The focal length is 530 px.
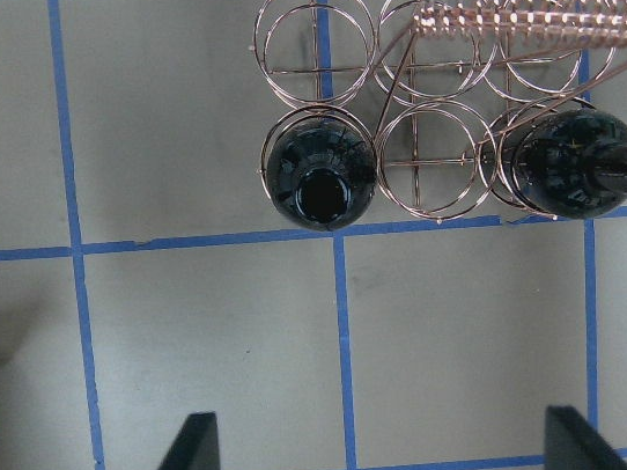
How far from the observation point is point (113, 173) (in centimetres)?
50.6

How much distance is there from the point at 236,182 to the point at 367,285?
157 mm

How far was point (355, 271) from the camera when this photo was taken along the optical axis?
50.8cm

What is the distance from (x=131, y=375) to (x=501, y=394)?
0.359m

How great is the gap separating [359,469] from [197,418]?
1.427ft

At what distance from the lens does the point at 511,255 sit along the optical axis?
1.643 ft

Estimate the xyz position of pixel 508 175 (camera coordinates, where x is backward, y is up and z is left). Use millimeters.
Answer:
(-382, 43, -142)

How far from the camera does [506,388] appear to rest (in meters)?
0.515

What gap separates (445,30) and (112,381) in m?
0.473

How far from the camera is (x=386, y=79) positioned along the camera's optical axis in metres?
0.488

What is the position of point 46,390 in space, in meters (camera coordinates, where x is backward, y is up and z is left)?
(-0.533, -0.150, 0.257)

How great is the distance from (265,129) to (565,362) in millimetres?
365

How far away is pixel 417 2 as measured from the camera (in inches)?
18.64

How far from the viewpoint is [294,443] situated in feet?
1.738

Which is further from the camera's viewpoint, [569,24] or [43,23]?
[43,23]

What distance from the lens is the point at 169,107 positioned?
19.58 inches

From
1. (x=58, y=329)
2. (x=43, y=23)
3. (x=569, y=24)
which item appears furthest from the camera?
(x=58, y=329)

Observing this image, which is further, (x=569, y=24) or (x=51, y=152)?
(x=51, y=152)

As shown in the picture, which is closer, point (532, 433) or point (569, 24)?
point (569, 24)

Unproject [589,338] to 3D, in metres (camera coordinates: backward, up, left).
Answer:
(-0.507, -0.101, -0.267)

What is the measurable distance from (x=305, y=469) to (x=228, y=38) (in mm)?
417

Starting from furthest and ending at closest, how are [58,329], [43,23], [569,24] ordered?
[58,329] → [43,23] → [569,24]

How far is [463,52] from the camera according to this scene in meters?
0.481
